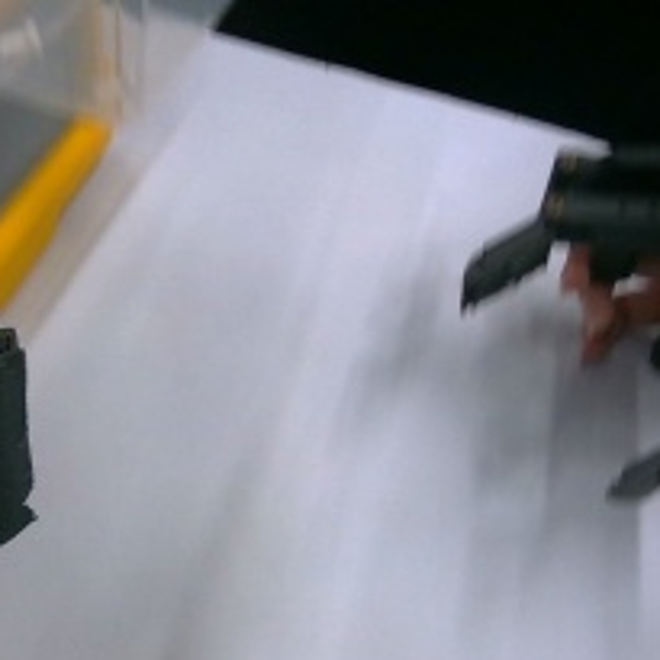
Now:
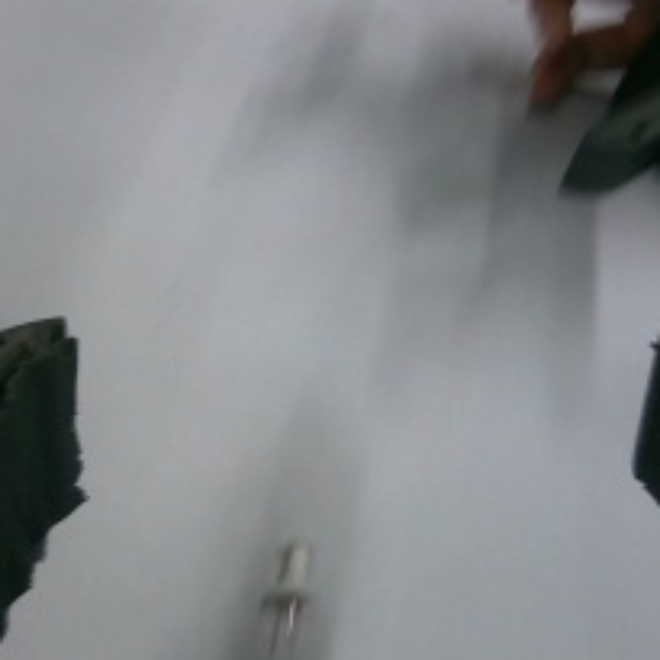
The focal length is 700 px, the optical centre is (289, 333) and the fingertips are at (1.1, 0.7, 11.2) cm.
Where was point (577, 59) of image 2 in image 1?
[620, 319]
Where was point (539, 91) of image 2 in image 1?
[589, 353]
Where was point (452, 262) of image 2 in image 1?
[518, 508]
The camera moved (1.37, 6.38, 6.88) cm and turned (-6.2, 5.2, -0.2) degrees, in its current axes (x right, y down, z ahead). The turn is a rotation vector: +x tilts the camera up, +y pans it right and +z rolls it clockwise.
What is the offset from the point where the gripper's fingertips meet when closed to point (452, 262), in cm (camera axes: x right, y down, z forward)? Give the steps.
Same point in image 1: (518, 508)
Lens distortion: small
Corrected for the turn = (518, 508) rotated by (6.2, -5.2, 0.2) degrees = (445, 427)
Disparity in y = 427 − 262 = 165 px
Pixels from centre = 427 − 333 = 94 px
Depth = (focal length × move down − pixels from centre × move ahead) / disparity = (700 × 6.38 − 94 × 6.88) / 165 = (4466 − 646.72) / 165 = 3819.28 / 165 = 23.1 cm
Right of the camera = (x − centre x) × depth / focal length = (452 − 289) × 23.1 / 700 = 5.4 cm
Down from the camera = (y − centre y) × depth / focal length = (262 − 333) × 23.1 / 700 = -2.3 cm
From the fingertips = (right, down, depth) − fingertips = (5.4, -2.3, 23.1) − (1.1, 0.7, 11.2) = (4.3, -3.0, 11.9) cm
Between the fingers? no
